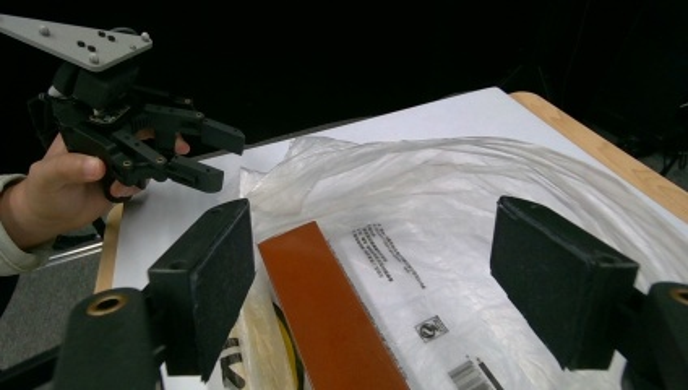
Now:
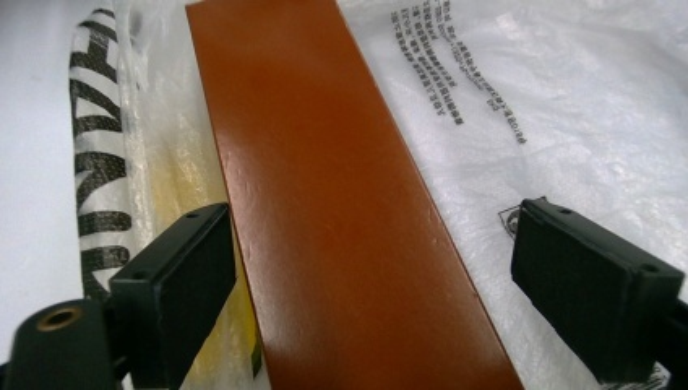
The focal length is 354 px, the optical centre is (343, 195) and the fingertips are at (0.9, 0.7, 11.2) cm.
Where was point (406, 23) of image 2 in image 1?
[358, 229]
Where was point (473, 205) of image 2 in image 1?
[401, 324]
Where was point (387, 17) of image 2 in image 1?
[348, 228]
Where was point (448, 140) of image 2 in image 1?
[386, 290]
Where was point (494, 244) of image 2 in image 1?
[414, 344]
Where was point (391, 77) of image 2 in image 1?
[353, 258]
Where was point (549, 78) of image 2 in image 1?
[433, 252]
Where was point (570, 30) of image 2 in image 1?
[440, 226]
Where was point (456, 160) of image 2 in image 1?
[391, 300]
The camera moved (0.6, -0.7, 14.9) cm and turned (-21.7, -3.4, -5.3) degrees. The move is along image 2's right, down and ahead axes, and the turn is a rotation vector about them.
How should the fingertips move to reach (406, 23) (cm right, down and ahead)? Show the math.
Same point in image 1: (358, 229)
Lens distortion: small
Without the rotation = (358, 229) rotated by (21.7, 3.4, 5.3) degrees = (383, 94)
Disparity in y = 94 - 23 = 71 px
Pixels from centre = 94 - 195 = -101 px
Depth = (focal length × move down - pixels from centre × move ahead) / disparity = (354 × (-0.7) - (-101) × 14.9) / 71 = (-247.8 - (-1504.9)) / 71 = 1257.1 / 71 = 17.7 cm
Right of the camera = (x - centre x) × depth / focal length = (406 - 343) × 17.7 / 354 = 3.1 cm
Down from the camera = (y - centre y) × depth / focal length = (23 - 195) × 17.7 / 354 = -8.6 cm
Offset = (right, down, depth) - fingertips = (3.1, -8.6, 17.7) - (0.9, 0.7, 11.2) = (2.2, -9.3, 6.5) cm
If I closed now, would that point be between the fingertips? no
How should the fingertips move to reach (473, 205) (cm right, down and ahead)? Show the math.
Same point in image 1: (401, 324)
Lens distortion: small
Without the rotation = (401, 324) rotated by (21.7, 3.4, 5.3) degrees = (413, 191)
Disparity in x = 413 - 473 = -60 px
Pixels from centre = 413 - 343 = 70 px
Depth = (focal length × move right - pixels from centre × move ahead) / disparity = (354 × 0.6 - 70 × 14.9) / (-60) = (212.4 - 1043) / (-60) = -830.6 / (-60) = 13.8 cm
Right of the camera = (x - centre x) × depth / focal length = (473 - 343) × 13.8 / 354 = 5.1 cm
Down from the camera = (y - centre y) × depth / focal length = (205 - 195) × 13.8 / 354 = 0.4 cm
Offset = (right, down, depth) - fingertips = (5.1, 0.4, 13.8) - (0.9, 0.7, 11.2) = (4.2, -0.3, 2.6) cm
If I closed now, would that point be between the fingertips? no
